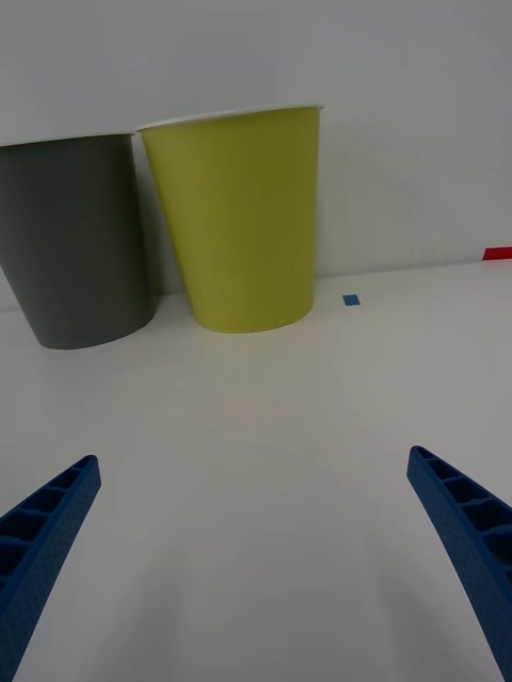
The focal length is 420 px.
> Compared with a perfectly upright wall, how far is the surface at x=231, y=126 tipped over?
10°
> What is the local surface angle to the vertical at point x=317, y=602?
90°
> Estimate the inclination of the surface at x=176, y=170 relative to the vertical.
7°
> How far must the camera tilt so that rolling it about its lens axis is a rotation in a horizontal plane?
64°
